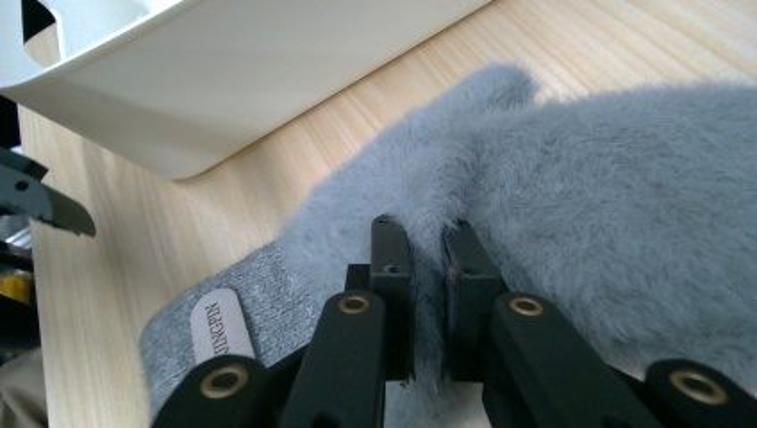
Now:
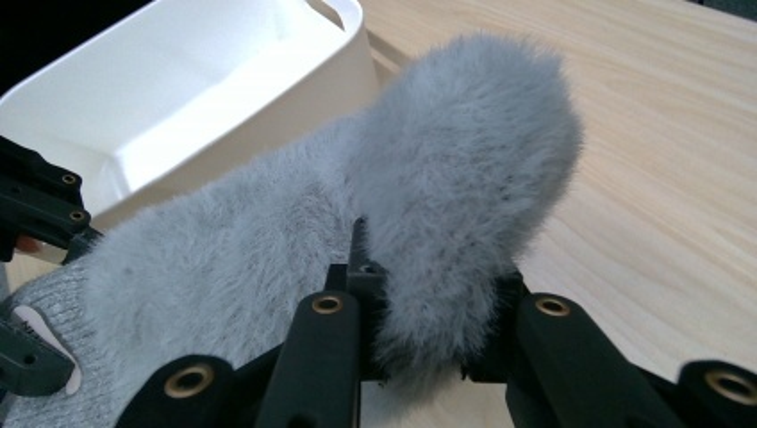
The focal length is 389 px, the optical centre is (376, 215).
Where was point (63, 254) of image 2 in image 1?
moved
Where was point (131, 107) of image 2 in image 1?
out of view
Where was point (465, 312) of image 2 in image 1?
moved
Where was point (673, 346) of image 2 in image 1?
out of view
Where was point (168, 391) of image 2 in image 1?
on the gripper
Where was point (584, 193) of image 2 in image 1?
out of view
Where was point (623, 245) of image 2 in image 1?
out of view
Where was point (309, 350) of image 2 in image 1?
on the gripper
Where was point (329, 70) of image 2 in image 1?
out of view
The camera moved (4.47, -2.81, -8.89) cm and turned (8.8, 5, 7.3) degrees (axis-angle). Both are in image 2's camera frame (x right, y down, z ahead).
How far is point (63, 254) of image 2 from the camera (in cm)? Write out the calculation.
Same point in image 1: it moved, so can't triangulate
Estimated depth ≈ 18.1 cm
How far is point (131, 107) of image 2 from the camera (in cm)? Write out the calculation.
Same point in image 1: out of view, so can't triangulate
Estimated depth ≈ 37.7 cm
